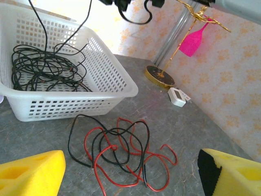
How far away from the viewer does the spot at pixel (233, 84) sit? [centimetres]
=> 65.3 cm.
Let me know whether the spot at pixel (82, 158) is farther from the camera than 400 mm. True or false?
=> False.
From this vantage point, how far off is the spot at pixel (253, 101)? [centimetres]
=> 60.7 cm.
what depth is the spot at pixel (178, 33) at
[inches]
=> 32.2 in.
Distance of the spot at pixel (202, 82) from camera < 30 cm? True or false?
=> False.
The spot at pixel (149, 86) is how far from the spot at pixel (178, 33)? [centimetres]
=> 37.4 cm.
